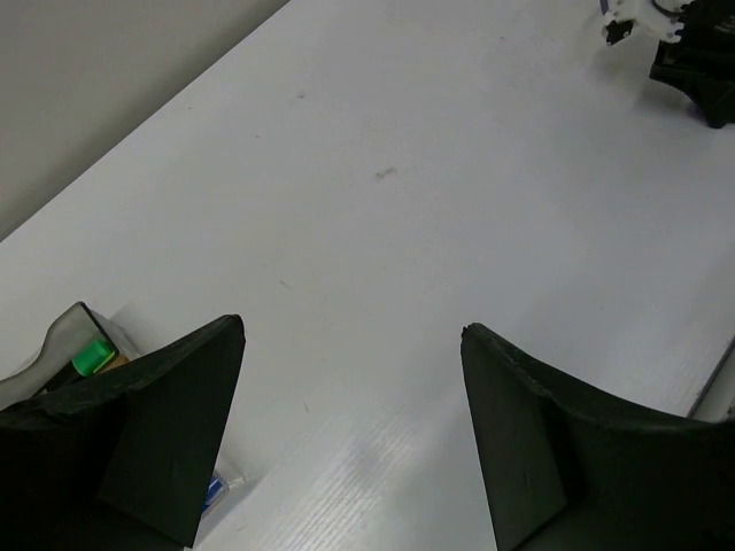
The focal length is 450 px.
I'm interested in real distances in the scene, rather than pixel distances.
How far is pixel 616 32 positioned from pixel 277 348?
493mm

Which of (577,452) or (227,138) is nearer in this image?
(577,452)

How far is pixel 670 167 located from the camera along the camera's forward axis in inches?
19.68

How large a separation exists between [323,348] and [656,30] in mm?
473

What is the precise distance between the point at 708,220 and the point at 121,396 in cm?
56.9

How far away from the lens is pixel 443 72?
582 millimetres

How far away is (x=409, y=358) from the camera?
1.456 ft

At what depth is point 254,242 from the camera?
50.9 centimetres

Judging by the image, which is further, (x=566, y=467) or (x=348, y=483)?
(x=348, y=483)

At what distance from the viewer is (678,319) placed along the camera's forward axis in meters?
0.436

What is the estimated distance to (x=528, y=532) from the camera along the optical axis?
0.086m

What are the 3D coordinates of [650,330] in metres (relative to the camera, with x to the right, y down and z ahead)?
(0.275, 0.049, 0.434)

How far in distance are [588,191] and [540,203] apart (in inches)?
2.22

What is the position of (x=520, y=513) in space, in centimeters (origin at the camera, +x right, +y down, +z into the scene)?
(3.1, 4.7, 9.0)

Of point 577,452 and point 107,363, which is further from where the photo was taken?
point 107,363

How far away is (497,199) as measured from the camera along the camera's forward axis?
0.503 metres

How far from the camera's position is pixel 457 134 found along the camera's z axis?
54.2cm

